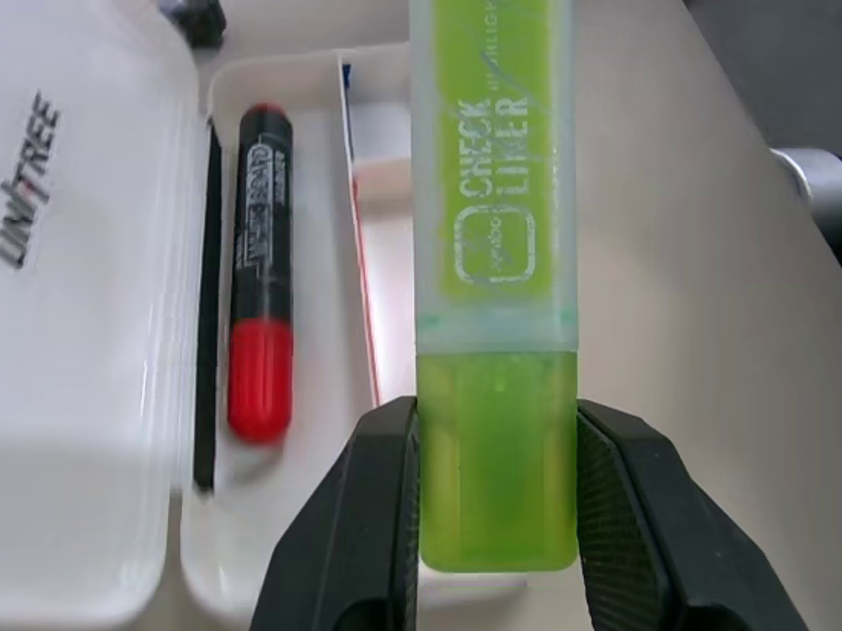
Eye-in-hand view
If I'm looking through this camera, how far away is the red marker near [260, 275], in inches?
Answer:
6.6 in
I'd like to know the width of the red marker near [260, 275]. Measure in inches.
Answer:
0.6 in
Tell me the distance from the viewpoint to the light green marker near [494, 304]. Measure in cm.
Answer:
9.1 cm
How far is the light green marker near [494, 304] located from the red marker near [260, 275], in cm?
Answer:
9.9 cm
